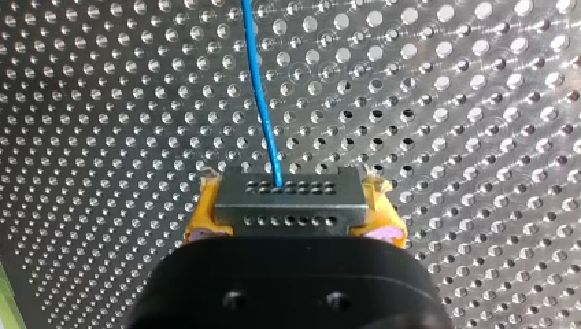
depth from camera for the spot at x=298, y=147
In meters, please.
Looks like 0.300 meters.
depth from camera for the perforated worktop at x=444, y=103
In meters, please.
Looks like 0.256 meters.
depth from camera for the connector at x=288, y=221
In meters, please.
Looks like 0.129 meters.
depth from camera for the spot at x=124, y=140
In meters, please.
Looks like 0.343 meters.
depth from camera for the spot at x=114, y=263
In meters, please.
Looks like 0.419 meters.
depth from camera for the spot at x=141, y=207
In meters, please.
Looks like 0.373 meters.
